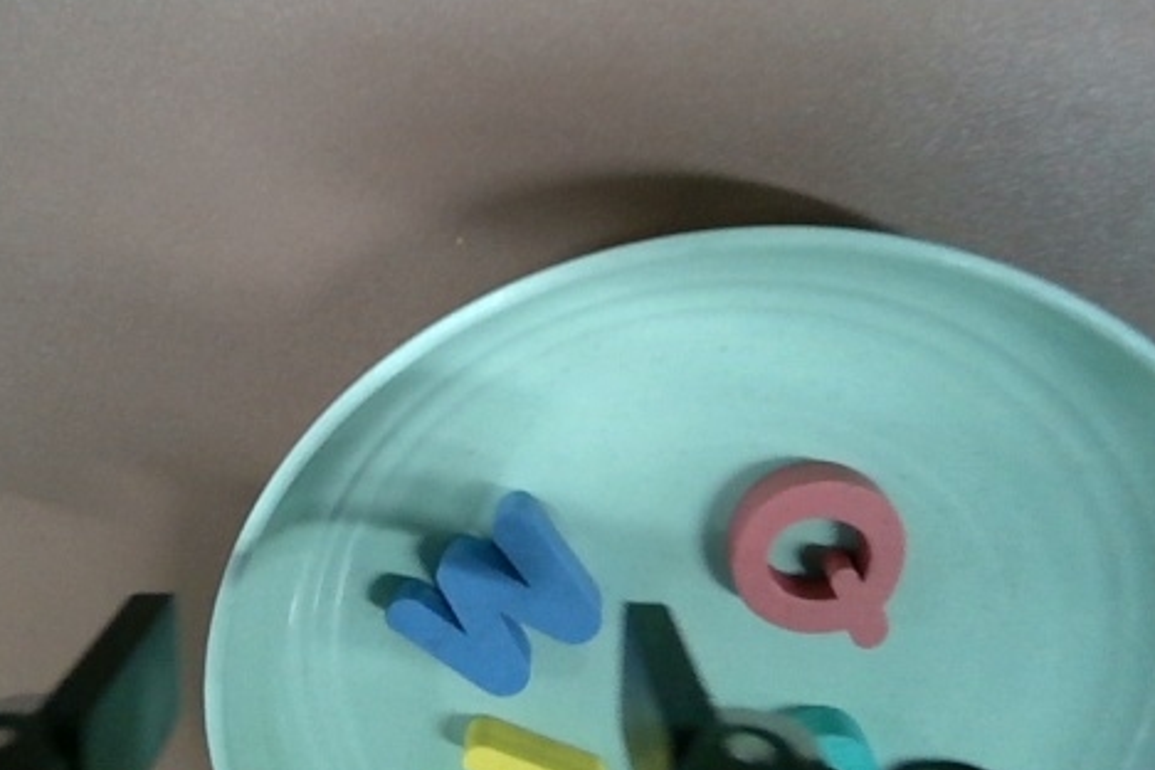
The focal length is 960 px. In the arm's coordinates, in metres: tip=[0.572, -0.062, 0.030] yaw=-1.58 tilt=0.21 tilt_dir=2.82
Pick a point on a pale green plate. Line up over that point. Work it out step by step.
Pale green plate: at (1057, 467)
Spot straight below the gripper: (417, 571)
Error right in the picture ≈ 0.120 m
Error up in the picture ≈ 0.025 m
Picture right, in the arm's axes = (cos(yaw), sin(yaw)) = (cos(-1.58), sin(-1.58)) = (-0.009, -1.000)
Picture up, in the arm's axes = (-sin(yaw), cos(yaw)) = (1.000, -0.009)
Move = error right × picture right + error up × picture up = 0.120 × (-0.009, -1.000) + 0.025 × (1.000, -0.009) = (0.024, -0.120) m
New position = tip + move = (0.572, -0.062) + (0.024, -0.120) = (0.596, -0.182) m
Distance to move = √(0.024² + (-0.120)²) = 0.122 m
Lined up before moving (within 0.02 m)? 0.122 ≥ 0.02, so no
